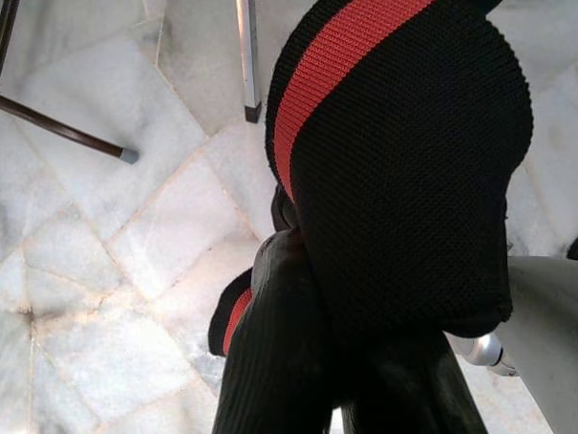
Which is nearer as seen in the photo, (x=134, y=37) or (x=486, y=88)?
(x=486, y=88)

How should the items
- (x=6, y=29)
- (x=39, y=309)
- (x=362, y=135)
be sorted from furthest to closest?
1. (x=39, y=309)
2. (x=6, y=29)
3. (x=362, y=135)

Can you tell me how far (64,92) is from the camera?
71.9cm

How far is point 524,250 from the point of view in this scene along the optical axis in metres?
0.623

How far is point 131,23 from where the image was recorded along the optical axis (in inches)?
27.38

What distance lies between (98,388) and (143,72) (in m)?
0.593

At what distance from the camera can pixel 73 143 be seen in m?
0.719

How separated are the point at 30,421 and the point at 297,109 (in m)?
0.960

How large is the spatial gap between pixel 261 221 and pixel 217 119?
7.58 inches

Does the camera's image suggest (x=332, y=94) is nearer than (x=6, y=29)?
Yes

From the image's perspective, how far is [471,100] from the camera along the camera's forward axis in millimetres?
60

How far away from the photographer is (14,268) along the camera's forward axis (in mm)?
750

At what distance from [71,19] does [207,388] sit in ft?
2.348

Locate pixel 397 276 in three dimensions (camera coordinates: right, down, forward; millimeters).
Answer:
(16, 9, 56)

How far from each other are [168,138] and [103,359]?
17.00 inches

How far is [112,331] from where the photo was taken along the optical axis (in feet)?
2.368

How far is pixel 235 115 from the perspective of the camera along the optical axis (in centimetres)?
66.6

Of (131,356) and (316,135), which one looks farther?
(131,356)

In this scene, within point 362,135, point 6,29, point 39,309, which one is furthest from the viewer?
point 39,309

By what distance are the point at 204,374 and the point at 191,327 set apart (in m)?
0.088

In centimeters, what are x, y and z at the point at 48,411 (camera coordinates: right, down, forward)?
(-46.8, 37.8, 75.5)

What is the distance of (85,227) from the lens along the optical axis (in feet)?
2.363

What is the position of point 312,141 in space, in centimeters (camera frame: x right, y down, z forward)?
(0.4, -1.2, 6.4)
